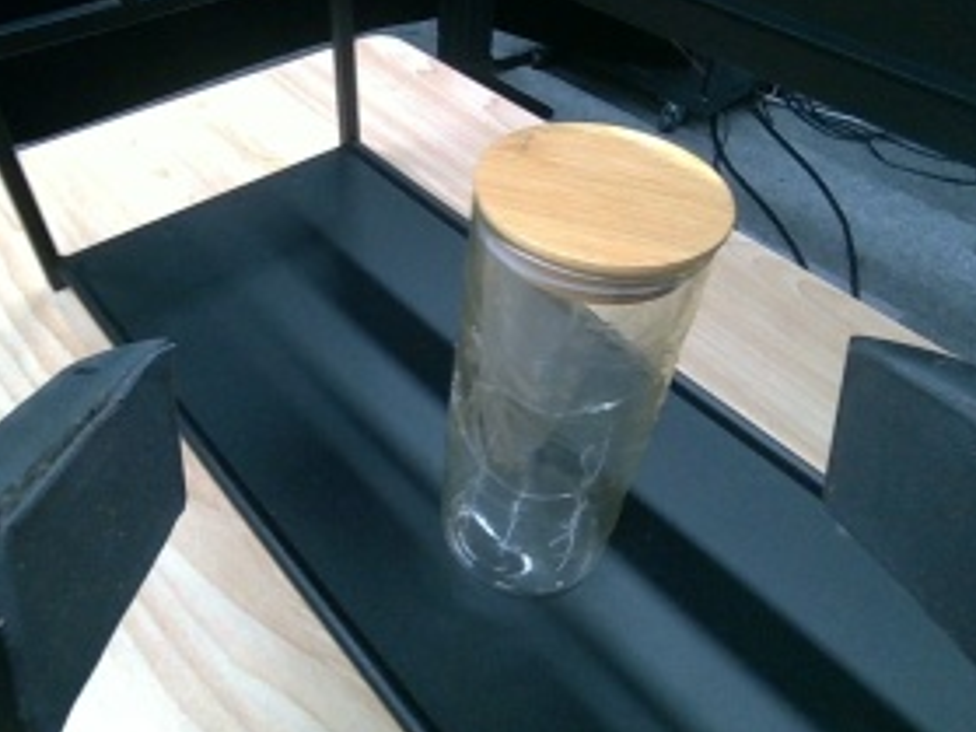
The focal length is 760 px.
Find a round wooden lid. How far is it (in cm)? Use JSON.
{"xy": [596, 197], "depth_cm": 19.4}
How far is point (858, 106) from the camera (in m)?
0.23
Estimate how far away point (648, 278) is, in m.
0.18
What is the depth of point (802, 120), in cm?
179.7
